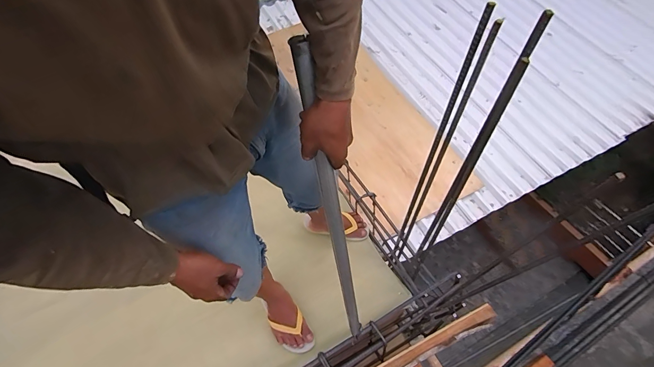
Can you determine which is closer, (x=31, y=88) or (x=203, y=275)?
(x=31, y=88)

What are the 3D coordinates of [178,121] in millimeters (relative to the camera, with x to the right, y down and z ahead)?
(-123, -51, 276)

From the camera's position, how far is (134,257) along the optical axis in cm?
42.1

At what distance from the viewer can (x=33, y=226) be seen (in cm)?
31.9

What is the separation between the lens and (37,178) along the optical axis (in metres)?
0.355

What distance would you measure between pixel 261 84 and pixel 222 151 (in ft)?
0.375

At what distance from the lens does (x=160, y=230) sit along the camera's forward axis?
506 millimetres

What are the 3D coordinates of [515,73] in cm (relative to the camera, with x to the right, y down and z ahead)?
(26.9, -15.6, 47.8)

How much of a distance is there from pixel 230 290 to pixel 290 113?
12.62 inches

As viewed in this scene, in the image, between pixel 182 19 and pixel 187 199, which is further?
pixel 187 199

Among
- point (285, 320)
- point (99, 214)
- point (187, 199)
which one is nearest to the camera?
point (99, 214)

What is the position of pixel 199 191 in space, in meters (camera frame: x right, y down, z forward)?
(-0.175, 0.011, 0.459)

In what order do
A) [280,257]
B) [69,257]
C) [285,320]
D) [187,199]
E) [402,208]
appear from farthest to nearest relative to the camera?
[402,208], [280,257], [285,320], [187,199], [69,257]

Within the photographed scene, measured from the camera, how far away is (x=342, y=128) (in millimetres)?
442

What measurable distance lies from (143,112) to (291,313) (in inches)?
38.71

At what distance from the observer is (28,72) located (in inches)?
6.69

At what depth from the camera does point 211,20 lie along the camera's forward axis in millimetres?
257

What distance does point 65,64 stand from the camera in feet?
0.593

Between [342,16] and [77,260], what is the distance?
394 millimetres

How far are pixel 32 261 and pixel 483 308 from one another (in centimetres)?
108.8

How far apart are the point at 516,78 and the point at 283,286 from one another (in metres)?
0.951

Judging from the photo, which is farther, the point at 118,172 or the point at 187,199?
the point at 187,199

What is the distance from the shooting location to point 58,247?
0.347 meters
